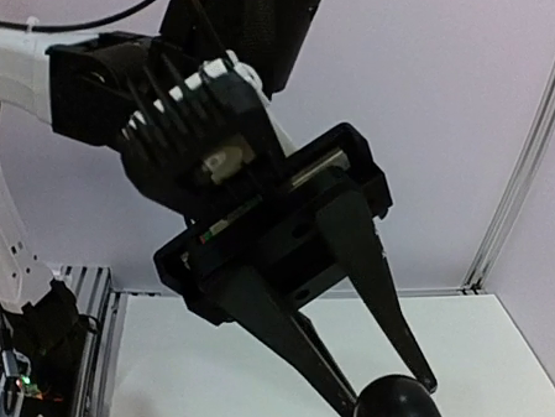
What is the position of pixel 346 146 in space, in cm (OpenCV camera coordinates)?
(2.8, -2.5, 16.9)

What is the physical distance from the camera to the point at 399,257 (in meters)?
0.780

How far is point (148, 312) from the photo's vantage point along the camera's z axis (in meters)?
0.634

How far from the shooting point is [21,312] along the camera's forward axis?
1.306ft

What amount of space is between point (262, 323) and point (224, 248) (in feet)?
0.107

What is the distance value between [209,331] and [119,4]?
48.1 centimetres

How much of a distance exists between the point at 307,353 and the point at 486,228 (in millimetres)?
750

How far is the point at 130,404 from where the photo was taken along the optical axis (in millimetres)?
488

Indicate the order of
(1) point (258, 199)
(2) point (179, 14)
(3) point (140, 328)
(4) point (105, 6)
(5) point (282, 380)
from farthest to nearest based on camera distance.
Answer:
(3) point (140, 328) > (5) point (282, 380) > (4) point (105, 6) > (2) point (179, 14) > (1) point (258, 199)

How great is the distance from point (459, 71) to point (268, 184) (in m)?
0.551

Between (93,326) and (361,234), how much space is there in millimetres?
561

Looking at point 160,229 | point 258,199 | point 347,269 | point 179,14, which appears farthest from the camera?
point 160,229

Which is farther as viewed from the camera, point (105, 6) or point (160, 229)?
point (160, 229)

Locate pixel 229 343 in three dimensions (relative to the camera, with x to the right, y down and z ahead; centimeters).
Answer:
(-7.4, 19.9, 60.3)

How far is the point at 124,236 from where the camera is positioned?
0.676 metres

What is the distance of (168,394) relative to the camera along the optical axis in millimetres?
512

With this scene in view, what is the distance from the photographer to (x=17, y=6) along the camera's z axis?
17.89 inches

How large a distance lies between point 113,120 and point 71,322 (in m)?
0.334

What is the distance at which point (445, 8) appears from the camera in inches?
21.03

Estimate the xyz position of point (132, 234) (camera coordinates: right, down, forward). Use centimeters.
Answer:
(-24.1, 4.0, 67.4)

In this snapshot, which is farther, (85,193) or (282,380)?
(85,193)

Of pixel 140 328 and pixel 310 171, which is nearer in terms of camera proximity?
pixel 310 171

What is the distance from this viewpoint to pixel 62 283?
1.486 feet
